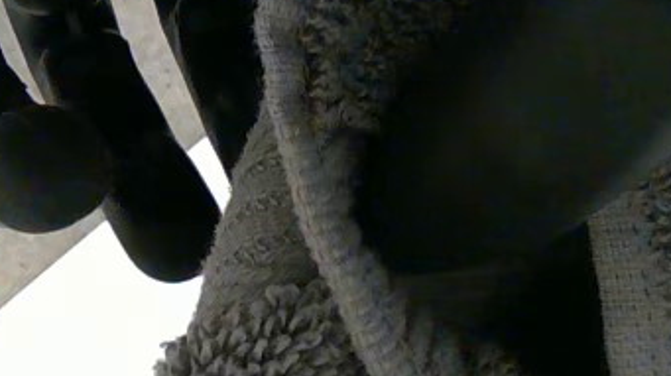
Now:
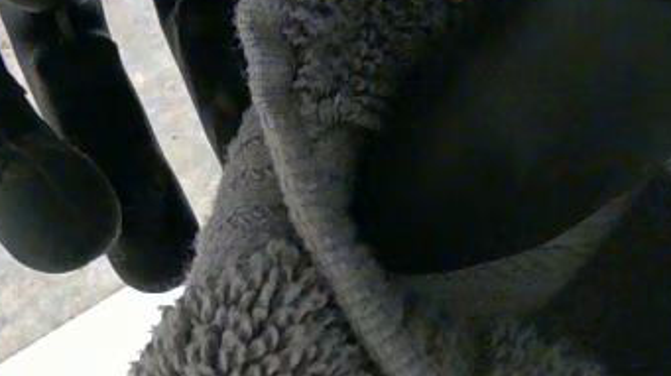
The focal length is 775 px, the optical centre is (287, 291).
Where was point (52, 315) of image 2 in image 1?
out of view
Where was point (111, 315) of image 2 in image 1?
out of view
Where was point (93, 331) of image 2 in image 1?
out of view
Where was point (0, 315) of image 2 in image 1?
out of view
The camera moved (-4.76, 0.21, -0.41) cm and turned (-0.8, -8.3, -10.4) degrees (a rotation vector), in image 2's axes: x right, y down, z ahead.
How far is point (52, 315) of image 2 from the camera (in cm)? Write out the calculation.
In image 1: out of view, so can't triangulate
Depth by eye ≈ 64.5 cm
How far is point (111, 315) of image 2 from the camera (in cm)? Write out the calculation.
In image 1: out of view, so can't triangulate
Depth by eye ≈ 61.2 cm
